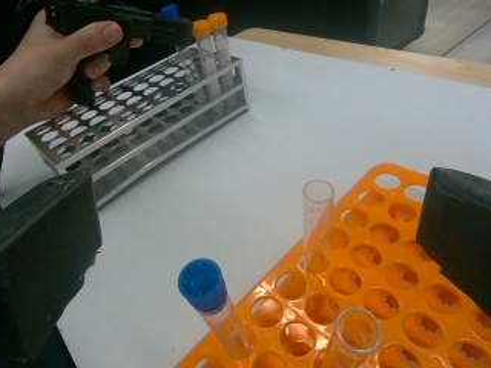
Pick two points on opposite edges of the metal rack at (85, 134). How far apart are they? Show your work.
Real size ≈ 24.1 cm
Edge pixels: (59, 172), (242, 62)
Size in the image = √((242 - 59)² + (172 - 62)²) = 214 px
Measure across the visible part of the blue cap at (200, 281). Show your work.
Real size ≈ 2.0 cm
Edge pixels: (194, 262), (211, 312)
Size in the image = √((211 - 194)² + (312 - 262)²) = 53 px
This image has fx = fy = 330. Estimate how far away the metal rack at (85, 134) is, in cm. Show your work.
Depth = focal length × real size / size in the image = 330 × 24.1 / 214 = 37.2 cm
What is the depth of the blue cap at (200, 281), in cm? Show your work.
Depth = focal length × real size / size in the image = 330 × 2.0 / 53 = 12.5 cm
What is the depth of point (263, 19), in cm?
128.1
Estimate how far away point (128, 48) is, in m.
0.340
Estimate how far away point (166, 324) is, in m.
0.250
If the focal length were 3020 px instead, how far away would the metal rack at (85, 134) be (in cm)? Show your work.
Depth = focal length × real size / size in the image = 3020 × 24.1 / 214 = 340.1 cm
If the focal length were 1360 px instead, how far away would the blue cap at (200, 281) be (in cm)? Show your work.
Depth = focal length × real size / size in the image = 1360 × 2.0 / 53 = 51.3 cm
